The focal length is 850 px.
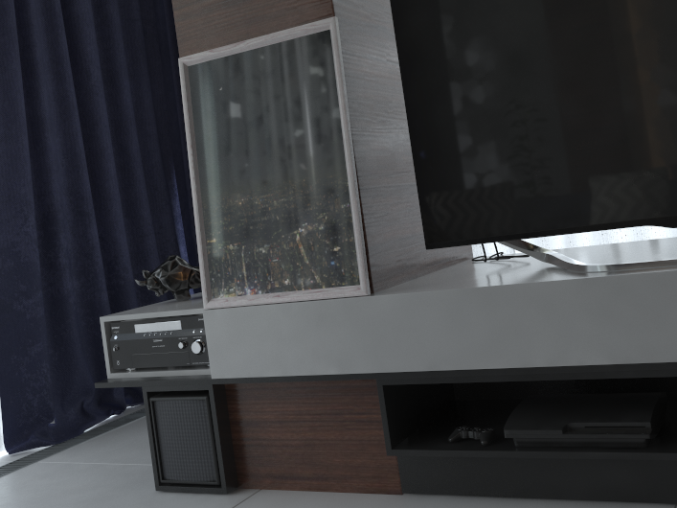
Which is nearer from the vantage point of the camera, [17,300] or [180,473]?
[180,473]

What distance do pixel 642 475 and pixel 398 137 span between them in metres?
1.06

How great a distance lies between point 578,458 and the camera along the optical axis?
6.22ft

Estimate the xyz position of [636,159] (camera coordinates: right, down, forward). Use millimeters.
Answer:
(687, -219, 1962)

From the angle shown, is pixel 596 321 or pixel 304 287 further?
pixel 304 287

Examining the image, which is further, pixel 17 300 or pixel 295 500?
pixel 17 300

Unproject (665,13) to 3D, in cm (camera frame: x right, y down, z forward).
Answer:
(74, -54, 189)

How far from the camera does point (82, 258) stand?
139 inches

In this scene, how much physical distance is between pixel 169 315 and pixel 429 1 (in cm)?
114

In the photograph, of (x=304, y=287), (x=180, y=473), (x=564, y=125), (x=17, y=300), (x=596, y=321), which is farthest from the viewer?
(x=17, y=300)

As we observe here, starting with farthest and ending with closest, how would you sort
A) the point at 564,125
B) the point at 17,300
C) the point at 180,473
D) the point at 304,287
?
the point at 17,300 > the point at 180,473 > the point at 304,287 > the point at 564,125

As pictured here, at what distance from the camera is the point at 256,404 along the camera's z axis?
2.34 metres

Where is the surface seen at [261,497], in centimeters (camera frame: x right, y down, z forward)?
(-20, 64, 229)

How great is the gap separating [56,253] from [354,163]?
1.78 metres

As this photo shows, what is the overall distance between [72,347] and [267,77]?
1756mm

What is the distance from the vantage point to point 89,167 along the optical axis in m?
3.66

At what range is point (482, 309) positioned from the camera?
77.0 inches

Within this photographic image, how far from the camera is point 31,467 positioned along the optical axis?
2938 millimetres

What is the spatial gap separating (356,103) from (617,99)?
0.63 meters

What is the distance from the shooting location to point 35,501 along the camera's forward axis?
2.53m

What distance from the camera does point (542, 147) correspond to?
2054 millimetres

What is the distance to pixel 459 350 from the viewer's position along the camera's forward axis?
1.99m

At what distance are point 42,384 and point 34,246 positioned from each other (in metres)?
0.53
